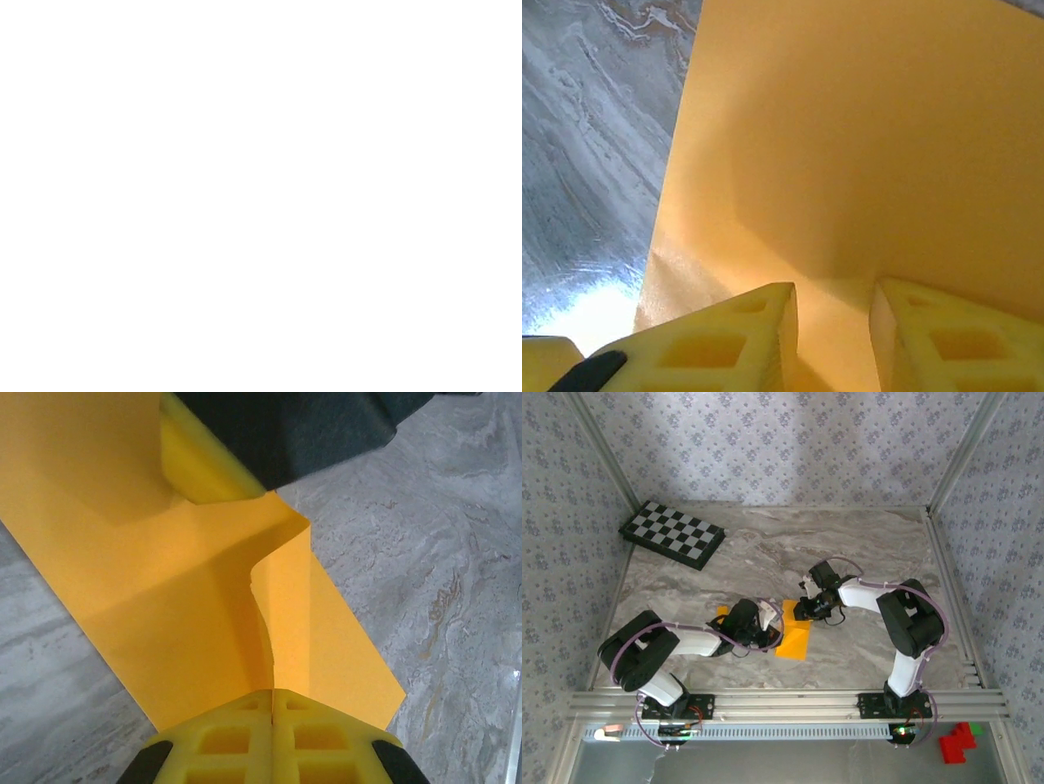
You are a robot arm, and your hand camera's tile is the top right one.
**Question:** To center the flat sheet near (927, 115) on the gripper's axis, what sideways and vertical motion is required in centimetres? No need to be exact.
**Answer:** 1 right / 4 up

